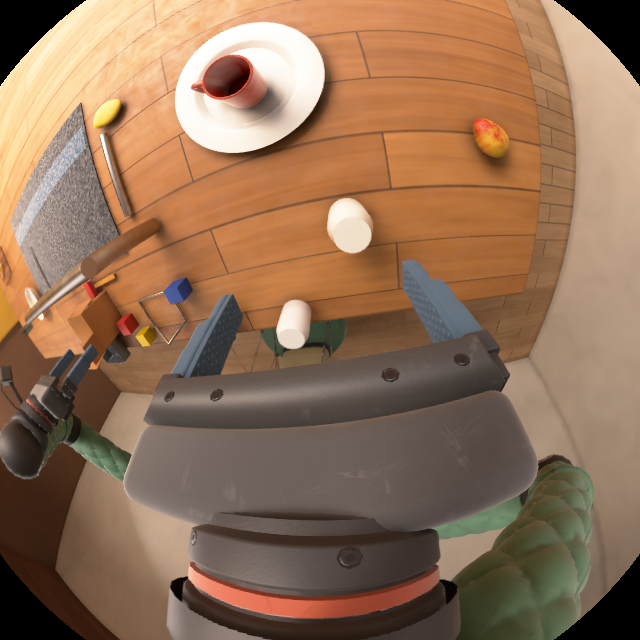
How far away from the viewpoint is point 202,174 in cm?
36.9

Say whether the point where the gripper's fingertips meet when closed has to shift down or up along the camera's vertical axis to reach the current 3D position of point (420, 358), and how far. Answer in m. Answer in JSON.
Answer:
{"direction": "down", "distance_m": 0.030}

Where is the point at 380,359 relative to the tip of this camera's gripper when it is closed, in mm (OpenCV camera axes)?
(19, 30, -88)

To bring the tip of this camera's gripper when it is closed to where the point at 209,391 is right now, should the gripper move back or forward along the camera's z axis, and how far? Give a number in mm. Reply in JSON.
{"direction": "back", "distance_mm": 85}

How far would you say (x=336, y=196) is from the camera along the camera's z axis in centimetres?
39.9

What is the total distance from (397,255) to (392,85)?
344 millimetres

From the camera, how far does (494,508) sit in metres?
0.242

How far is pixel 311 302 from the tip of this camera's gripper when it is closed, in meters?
0.397

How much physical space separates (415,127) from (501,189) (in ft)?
0.735

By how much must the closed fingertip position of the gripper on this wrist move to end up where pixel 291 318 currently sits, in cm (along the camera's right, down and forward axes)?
(-5.6, 1.6, 33.2)

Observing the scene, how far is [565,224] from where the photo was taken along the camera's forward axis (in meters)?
0.937

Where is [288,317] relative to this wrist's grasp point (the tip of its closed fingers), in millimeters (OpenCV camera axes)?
(-63, 14, 335)

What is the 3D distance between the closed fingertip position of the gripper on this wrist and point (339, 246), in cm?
20.0

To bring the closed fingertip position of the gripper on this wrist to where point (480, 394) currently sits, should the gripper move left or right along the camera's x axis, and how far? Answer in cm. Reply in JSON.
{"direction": "right", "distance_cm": 4.1}

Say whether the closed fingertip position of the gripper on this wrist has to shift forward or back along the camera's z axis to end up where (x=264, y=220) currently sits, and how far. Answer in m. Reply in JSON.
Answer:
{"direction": "forward", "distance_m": 0.281}

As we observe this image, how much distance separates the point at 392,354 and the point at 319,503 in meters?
0.043

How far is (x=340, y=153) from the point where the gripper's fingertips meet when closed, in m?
0.338

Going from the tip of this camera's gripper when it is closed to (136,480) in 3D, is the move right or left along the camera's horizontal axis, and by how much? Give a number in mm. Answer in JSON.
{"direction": "left", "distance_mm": 49}

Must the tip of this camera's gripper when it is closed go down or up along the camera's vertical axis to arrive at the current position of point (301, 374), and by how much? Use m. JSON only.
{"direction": "down", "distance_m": 0.035}

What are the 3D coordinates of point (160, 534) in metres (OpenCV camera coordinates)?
(-1.313, 1.765, 1.069)
